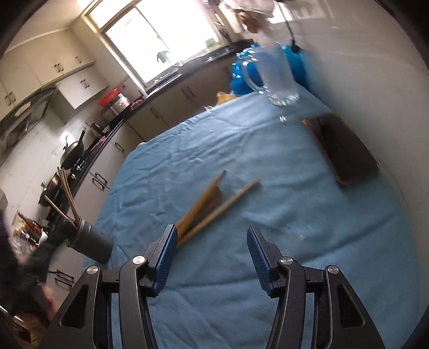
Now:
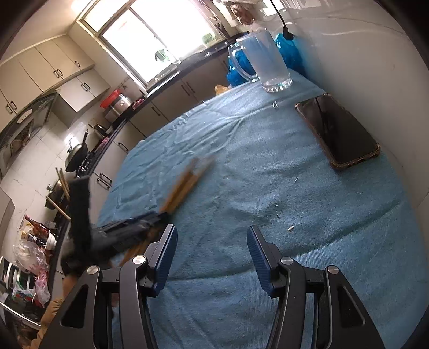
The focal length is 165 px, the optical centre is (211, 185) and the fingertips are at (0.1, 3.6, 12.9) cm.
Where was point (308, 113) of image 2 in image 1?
[315, 130]
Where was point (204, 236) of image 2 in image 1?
[217, 244]
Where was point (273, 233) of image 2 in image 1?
[285, 242]
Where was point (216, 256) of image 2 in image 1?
[231, 264]
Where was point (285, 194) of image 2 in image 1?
[295, 207]
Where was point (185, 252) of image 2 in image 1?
[198, 260]
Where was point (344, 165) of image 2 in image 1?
[348, 181]
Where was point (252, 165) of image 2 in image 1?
[263, 177]
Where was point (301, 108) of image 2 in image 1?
[308, 124]
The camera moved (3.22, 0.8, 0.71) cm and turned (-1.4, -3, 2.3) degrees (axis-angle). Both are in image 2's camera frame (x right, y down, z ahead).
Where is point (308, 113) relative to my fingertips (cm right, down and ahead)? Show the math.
Match in image 1: (315, 130)
Lens distortion: too large to triangulate
Depth ≈ 21.5 cm
Right of the camera ≈ 15.7 cm
Down from the camera ≈ -11.6 cm
From the fingertips = (right, down, depth) - fingertips = (15.7, -11.6, 21.5) - (0.1, 3.6, 12.9) = (15.6, -15.2, 8.6) cm
Is that point where the fingertips would close? no
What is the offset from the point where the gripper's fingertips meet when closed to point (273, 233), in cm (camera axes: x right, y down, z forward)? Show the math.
Match in image 1: (285, 242)
Lens distortion: too large to triangulate
Depth ≈ 16.0 cm
Right of the camera ≈ 6.6 cm
Down from the camera ≈ 5.0 cm
From the fingertips = (right, down, depth) - fingertips = (6.6, 5.0, 16.0) - (0.1, 3.6, 12.9) = (6.5, 1.4, 3.1) cm
Is that point where the fingertips would close? no
